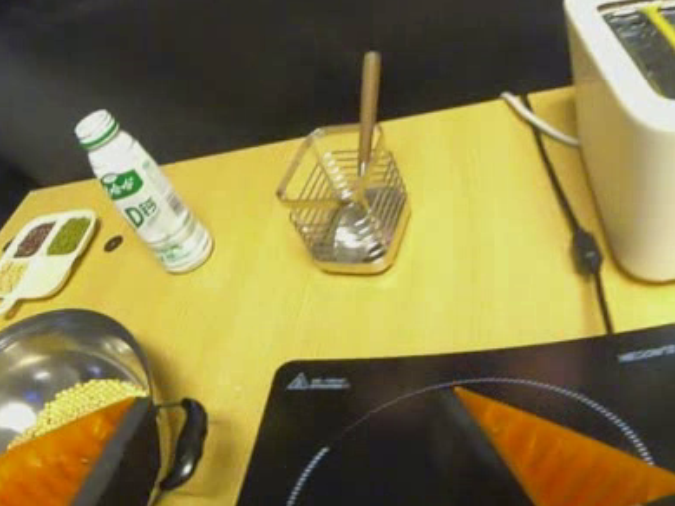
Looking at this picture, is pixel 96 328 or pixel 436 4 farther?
pixel 436 4

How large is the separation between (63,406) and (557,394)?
0.41 meters

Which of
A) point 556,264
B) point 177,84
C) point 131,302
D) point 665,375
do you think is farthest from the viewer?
point 177,84

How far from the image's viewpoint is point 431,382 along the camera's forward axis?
0.33 m

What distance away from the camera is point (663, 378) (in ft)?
0.90

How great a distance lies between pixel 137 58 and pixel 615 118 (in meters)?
0.65

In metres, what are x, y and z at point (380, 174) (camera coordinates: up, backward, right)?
(0.073, -0.456, 0.037)

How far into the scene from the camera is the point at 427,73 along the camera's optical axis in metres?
0.71

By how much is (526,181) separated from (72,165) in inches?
28.38

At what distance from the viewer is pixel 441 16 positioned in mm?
640

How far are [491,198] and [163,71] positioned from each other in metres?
0.51

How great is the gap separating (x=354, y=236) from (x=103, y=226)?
401 mm

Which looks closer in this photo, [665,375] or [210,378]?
[665,375]

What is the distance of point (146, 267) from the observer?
592 millimetres

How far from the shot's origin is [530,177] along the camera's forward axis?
497 mm

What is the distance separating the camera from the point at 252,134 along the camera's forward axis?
80.3 cm

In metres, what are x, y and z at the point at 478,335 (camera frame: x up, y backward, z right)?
(-0.072, -0.403, 0.104)

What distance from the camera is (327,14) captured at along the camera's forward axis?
0.65m

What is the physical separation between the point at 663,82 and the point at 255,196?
453 mm

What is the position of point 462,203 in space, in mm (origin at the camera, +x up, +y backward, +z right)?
(50, -507, 117)

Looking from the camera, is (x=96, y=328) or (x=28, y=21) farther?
(x=28, y=21)

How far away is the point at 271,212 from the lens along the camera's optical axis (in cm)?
59.1

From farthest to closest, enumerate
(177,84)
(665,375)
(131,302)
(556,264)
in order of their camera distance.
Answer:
(177,84) > (131,302) > (556,264) > (665,375)
